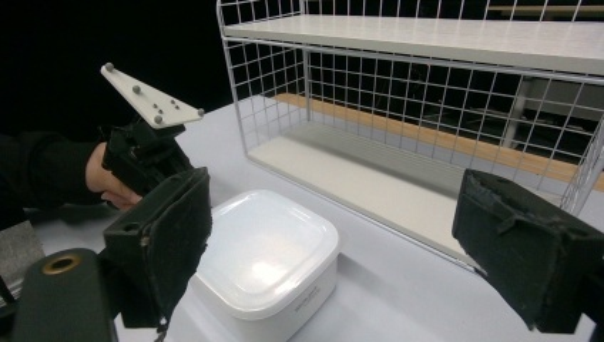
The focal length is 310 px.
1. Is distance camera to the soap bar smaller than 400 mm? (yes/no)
No soap bar visible
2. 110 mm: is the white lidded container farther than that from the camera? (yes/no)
Yes
